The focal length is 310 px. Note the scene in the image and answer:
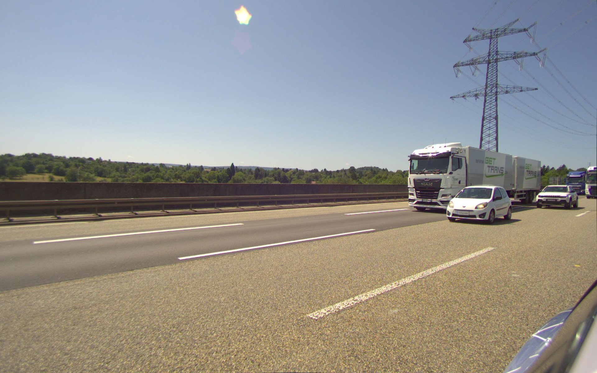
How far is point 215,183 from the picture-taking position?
17113mm

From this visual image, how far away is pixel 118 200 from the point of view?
12947 mm

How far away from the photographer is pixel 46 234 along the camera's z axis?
8.86 metres

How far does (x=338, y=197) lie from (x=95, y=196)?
14530mm

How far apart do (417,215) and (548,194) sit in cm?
1217

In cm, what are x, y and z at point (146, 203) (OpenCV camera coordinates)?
(-656, 87, 1368)

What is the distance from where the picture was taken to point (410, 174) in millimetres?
17592

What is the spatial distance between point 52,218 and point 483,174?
71.2 feet

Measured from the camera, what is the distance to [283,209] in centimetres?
1746

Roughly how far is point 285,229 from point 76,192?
9411 mm

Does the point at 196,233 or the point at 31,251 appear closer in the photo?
the point at 31,251

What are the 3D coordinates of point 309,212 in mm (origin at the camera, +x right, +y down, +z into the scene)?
(762, 1478, 15968)

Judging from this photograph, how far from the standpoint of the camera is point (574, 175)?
51.6 m

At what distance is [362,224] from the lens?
11.4 meters

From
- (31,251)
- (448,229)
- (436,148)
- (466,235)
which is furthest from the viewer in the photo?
(436,148)

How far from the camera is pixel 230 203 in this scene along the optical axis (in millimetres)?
17703

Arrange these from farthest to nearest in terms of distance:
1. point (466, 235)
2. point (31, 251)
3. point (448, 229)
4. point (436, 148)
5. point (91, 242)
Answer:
point (436, 148), point (448, 229), point (466, 235), point (91, 242), point (31, 251)

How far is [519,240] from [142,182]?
14.9 m

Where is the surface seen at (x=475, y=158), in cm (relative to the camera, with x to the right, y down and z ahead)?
(1030, -134, 1760)

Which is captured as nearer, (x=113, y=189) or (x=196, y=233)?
(x=196, y=233)

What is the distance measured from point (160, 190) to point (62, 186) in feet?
12.7

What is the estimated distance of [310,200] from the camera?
71.6 feet

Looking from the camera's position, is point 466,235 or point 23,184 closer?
point 466,235
